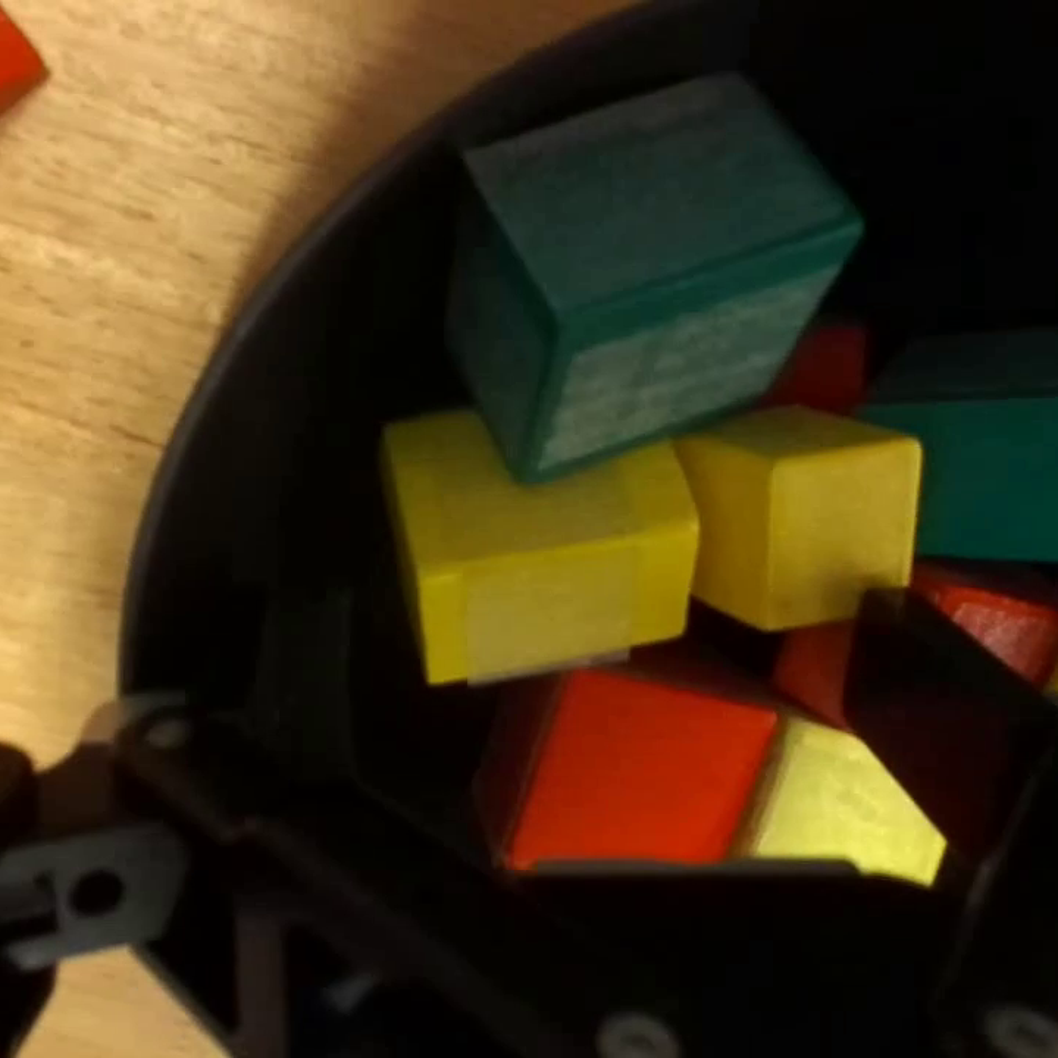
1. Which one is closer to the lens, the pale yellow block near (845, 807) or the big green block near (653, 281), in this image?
The big green block
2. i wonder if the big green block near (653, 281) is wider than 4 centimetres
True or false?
True
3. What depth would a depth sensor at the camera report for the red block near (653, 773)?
17.4 centimetres
